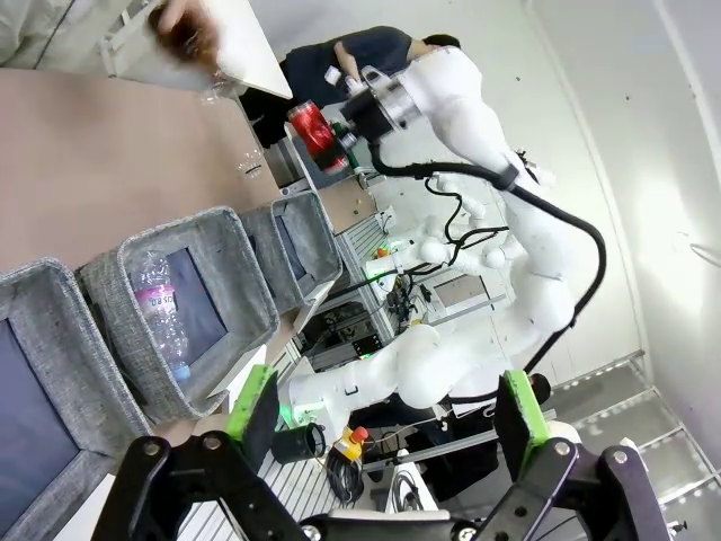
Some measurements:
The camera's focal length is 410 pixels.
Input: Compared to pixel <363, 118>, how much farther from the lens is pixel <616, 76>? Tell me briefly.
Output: Around 1.53 metres, I think.
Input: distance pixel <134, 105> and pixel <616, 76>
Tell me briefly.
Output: I'd say 2.90 metres.
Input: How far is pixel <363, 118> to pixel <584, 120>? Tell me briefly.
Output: Close to 2.97 metres.
